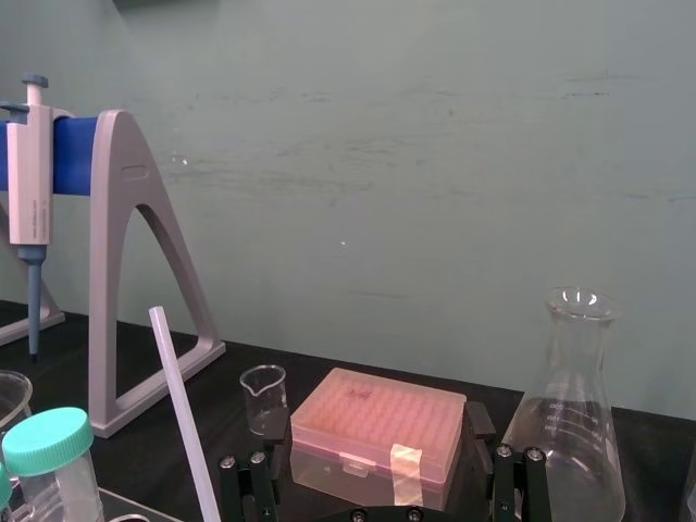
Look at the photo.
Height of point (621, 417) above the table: 0mm
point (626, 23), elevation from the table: 348mm
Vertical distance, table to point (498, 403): 0mm
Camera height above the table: 262mm
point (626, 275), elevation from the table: 38mm
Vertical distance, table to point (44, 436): 129mm
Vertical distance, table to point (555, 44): 332mm
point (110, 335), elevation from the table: 90mm
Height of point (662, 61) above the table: 304mm
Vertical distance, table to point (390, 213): 108mm
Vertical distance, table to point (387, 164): 184mm
